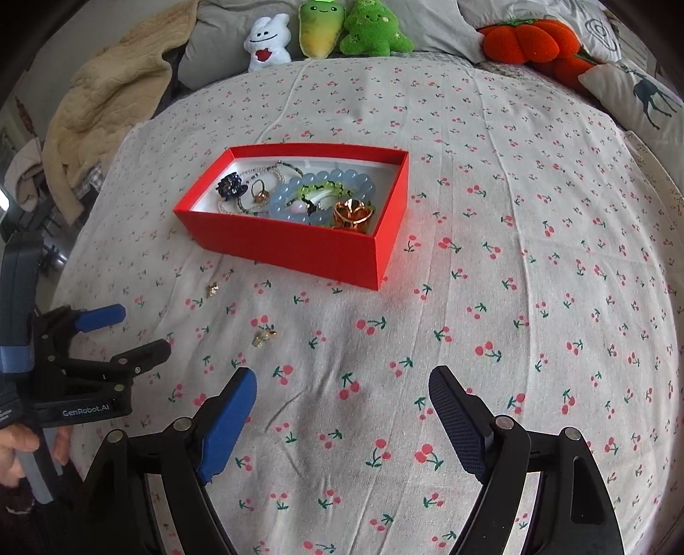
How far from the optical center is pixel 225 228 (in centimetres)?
17.8

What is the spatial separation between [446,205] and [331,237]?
0.12 m

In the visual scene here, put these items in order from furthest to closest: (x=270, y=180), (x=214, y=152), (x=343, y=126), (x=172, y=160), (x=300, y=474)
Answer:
1. (x=172, y=160)
2. (x=214, y=152)
3. (x=343, y=126)
4. (x=270, y=180)
5. (x=300, y=474)

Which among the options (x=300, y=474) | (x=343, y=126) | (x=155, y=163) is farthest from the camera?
(x=155, y=163)

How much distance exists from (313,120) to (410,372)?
0.32 m

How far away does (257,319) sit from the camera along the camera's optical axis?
18.5 centimetres

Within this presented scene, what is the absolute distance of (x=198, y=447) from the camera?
6.1 centimetres

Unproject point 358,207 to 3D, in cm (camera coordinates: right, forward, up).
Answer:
(0.9, 15.3, 5.7)

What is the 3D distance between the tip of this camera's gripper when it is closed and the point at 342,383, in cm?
3.1

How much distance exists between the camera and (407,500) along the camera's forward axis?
0.11m

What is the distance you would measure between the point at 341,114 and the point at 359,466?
1.239 feet

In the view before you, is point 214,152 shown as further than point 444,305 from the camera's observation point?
Yes

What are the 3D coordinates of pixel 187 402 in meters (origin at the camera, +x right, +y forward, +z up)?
(-0.116, 0.160, -0.076)

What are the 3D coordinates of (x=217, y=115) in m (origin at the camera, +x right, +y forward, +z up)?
(-0.224, 0.345, 0.331)

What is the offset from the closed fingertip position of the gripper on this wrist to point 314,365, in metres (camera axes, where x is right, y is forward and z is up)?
(-0.020, 0.036, -0.006)

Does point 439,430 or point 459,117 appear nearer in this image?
point 439,430

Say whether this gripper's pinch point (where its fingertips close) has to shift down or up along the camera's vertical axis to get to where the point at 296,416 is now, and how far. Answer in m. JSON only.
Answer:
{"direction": "down", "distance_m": 0.036}

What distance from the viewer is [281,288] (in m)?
0.19

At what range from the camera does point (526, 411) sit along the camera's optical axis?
0.414 feet

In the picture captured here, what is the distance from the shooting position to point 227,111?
1.120ft

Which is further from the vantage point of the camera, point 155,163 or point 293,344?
point 155,163

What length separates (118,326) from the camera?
202 mm

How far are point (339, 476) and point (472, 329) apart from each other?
0.12 metres

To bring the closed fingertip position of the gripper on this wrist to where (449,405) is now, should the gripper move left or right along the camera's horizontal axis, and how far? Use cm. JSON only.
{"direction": "right", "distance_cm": 3.8}

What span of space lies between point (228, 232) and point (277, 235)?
0.157ft

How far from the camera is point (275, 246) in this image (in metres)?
0.17

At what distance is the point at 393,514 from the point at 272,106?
49.9 cm
